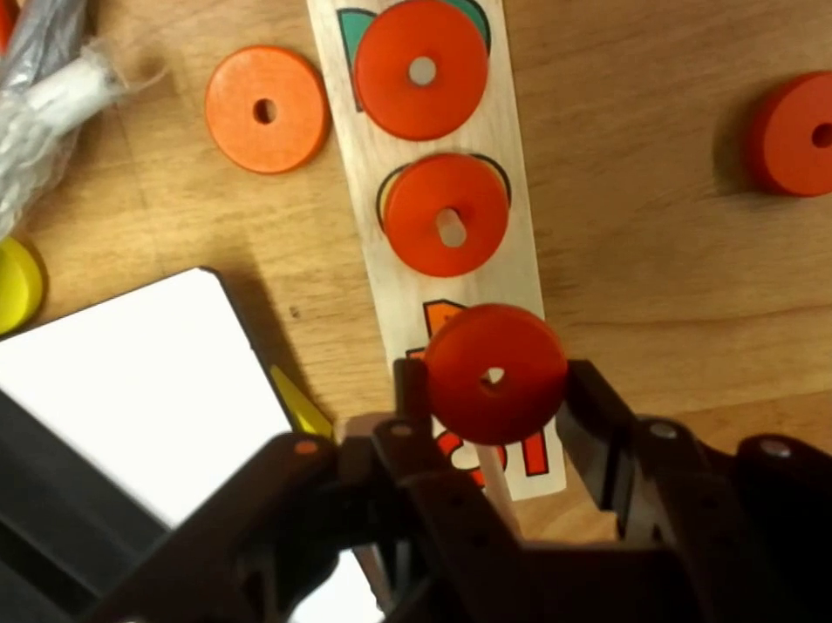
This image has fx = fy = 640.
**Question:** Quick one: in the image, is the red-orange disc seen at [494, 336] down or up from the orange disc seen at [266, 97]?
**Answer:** Down.

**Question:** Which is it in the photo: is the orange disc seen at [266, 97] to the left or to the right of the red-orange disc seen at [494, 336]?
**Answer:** Left.

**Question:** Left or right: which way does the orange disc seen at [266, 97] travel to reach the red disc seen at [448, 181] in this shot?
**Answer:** Right.

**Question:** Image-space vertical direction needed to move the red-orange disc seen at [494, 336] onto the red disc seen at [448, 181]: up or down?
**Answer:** Up.

